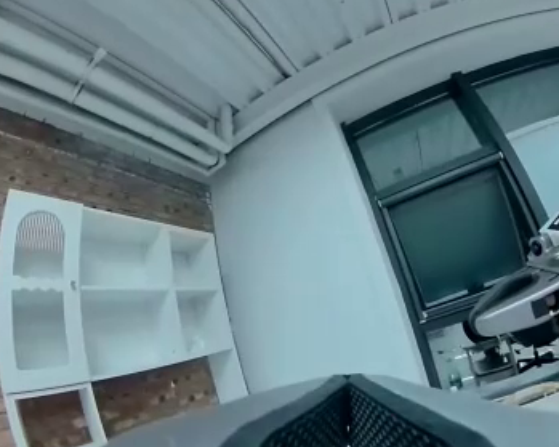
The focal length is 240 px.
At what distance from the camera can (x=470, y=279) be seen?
1221mm

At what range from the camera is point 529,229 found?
0.97 m

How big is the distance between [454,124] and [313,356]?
1.92 metres

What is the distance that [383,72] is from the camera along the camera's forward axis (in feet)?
4.71

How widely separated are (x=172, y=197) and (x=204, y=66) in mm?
931

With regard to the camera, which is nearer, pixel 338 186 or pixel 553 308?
pixel 553 308

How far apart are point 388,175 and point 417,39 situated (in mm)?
992

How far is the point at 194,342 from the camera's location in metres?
1.14

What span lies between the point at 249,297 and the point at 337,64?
68.07 inches

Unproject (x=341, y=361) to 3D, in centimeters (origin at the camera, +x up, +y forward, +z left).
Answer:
(-76.7, 118.0, -32.0)

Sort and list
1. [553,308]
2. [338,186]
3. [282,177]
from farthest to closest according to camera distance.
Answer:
[282,177] > [338,186] > [553,308]

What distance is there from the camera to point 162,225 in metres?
1.27

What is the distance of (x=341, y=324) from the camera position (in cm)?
123.2

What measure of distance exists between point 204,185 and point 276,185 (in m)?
0.75

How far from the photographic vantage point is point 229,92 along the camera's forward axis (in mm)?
1812

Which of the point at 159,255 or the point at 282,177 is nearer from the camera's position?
the point at 159,255

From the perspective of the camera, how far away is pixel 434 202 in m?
1.41

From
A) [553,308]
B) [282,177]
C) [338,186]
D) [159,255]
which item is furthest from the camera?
[282,177]

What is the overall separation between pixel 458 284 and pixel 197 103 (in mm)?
2300

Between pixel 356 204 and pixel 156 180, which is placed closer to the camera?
pixel 356 204

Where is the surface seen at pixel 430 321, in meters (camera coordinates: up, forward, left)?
(-0.615, 1.248, -0.933)

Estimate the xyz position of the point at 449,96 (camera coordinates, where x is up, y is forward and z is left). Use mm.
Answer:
(1046, 1506, -1244)

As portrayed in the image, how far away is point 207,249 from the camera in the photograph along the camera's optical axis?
147.6 cm
